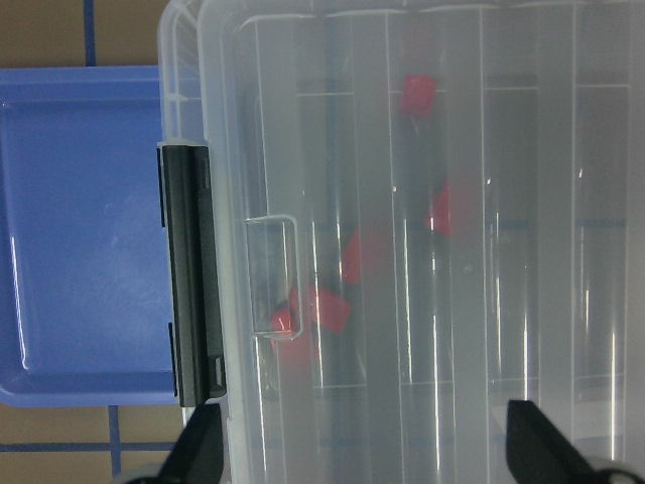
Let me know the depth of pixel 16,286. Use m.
0.484 m.

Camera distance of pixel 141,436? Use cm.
50.5 cm.

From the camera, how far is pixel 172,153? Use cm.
29.6 cm.

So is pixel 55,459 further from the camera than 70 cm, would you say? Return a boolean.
False

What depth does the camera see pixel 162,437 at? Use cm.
50.5 cm.

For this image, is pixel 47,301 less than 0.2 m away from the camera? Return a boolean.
False

